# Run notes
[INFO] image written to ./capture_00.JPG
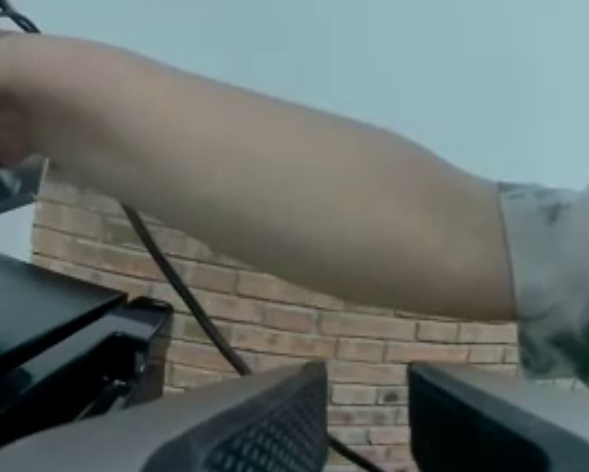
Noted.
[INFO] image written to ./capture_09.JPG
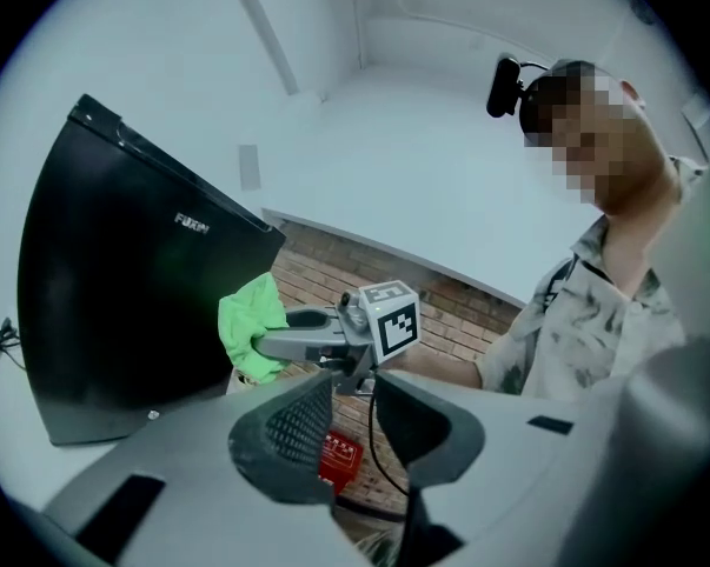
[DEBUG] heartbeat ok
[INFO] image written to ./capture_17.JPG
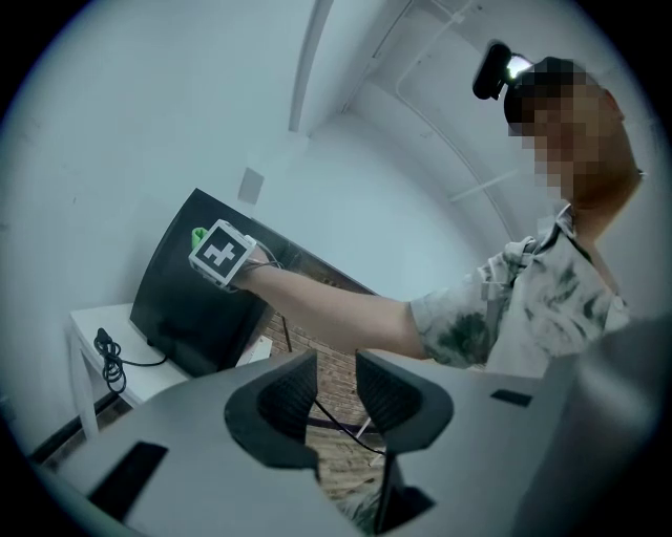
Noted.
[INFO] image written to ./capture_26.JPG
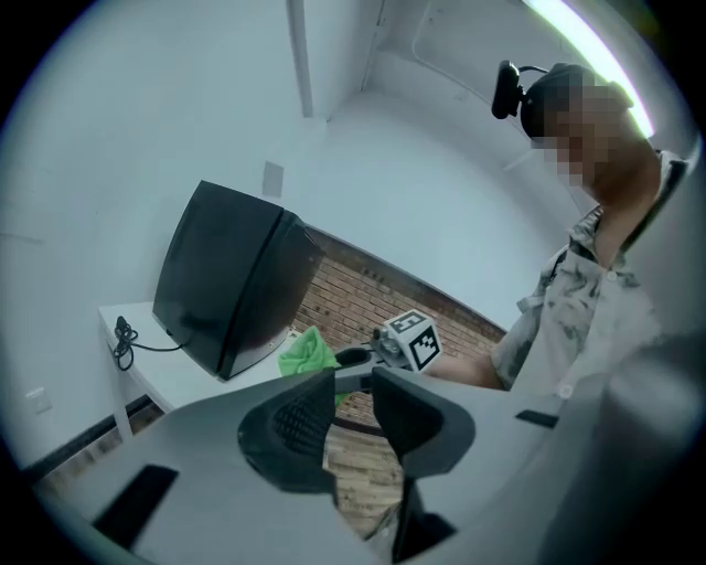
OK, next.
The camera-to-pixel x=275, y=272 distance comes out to 38 cm.
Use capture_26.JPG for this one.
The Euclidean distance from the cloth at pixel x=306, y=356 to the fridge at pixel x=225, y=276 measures 30 cm.
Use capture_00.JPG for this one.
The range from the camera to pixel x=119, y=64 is 14 cm.
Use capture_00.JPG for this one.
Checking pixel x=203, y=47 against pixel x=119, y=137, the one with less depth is pixel x=119, y=137.
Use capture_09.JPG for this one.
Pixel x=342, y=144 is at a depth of 79 cm.
